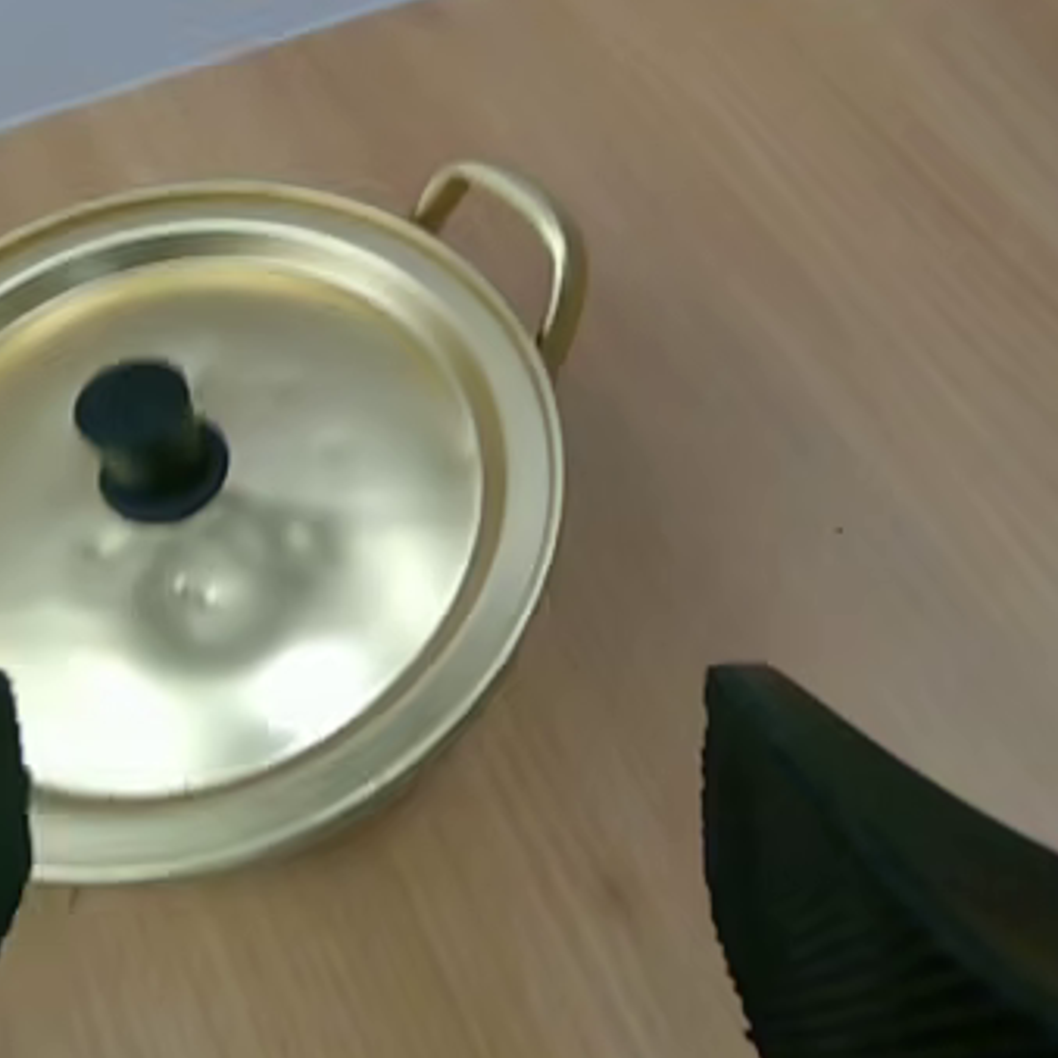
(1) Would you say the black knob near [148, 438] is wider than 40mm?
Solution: Nope.
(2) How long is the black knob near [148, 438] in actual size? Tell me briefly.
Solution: Roughly 33mm at its longest.
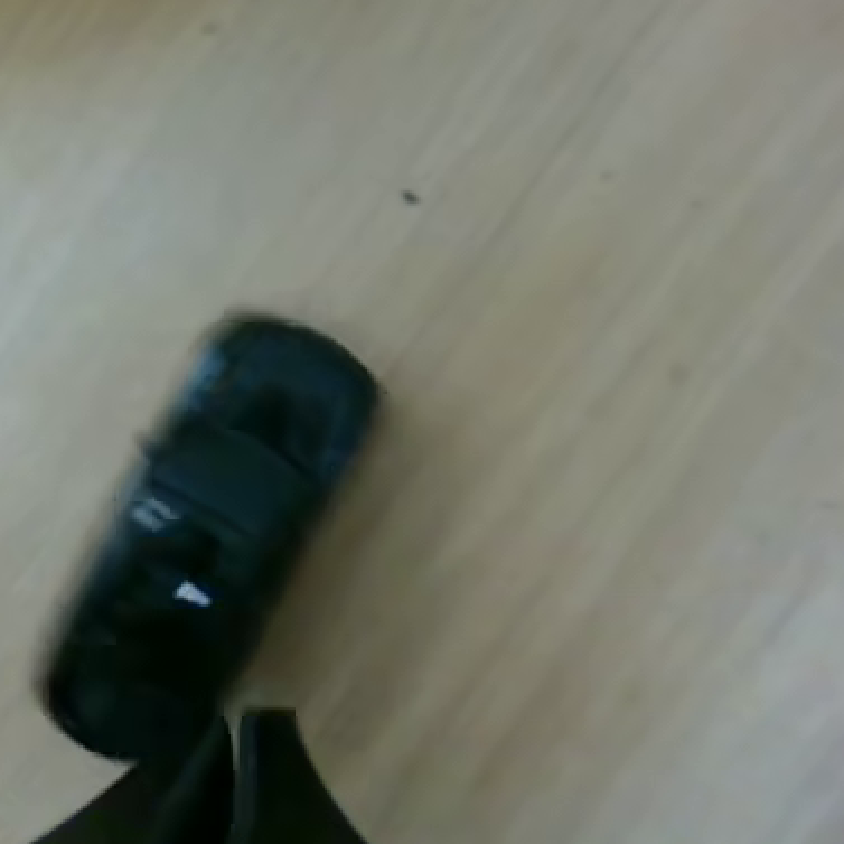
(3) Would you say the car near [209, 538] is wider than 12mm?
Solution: Yep.
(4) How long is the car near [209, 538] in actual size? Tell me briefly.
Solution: Roughly 69mm at its longest.
